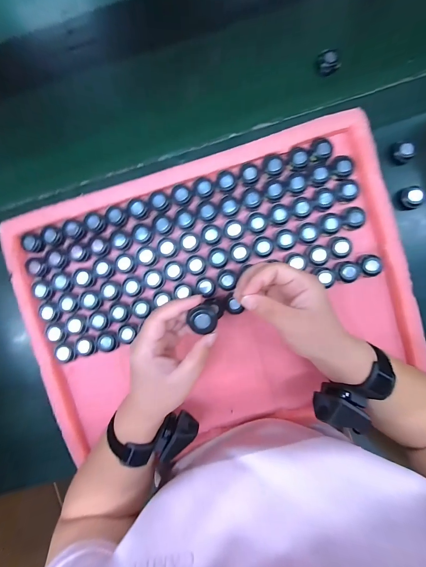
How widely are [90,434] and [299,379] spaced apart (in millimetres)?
305

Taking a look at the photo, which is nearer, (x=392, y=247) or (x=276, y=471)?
(x=276, y=471)

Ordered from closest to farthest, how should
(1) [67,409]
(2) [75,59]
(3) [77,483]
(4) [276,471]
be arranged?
(4) [276,471], (3) [77,483], (1) [67,409], (2) [75,59]

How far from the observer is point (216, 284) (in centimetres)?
33.5

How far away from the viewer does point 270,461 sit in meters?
0.259

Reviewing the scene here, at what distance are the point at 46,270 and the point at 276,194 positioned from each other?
0.326 meters

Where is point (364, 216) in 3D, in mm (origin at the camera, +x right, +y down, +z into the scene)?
(193, -85, 322)

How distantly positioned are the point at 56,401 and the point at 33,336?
0.095 metres

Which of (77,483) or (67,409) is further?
(67,409)

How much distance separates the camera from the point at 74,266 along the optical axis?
13.76 inches

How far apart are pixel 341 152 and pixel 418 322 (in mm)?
242

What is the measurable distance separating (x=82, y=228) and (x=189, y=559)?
1.193 ft

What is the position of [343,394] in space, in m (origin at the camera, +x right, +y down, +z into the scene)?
(0.142, 0.121, 0.272)

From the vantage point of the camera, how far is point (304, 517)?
8.44 inches

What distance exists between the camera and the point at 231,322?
347 millimetres

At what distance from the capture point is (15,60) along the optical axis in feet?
1.312

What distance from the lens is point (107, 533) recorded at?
0.261m

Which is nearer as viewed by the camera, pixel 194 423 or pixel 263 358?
pixel 194 423

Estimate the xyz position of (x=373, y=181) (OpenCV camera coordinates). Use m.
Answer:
(0.205, -0.130, 0.322)

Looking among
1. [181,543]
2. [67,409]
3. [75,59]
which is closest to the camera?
[181,543]

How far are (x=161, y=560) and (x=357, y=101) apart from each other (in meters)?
0.556

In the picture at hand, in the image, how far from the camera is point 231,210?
0.324 m

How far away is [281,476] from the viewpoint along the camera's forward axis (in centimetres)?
24.5
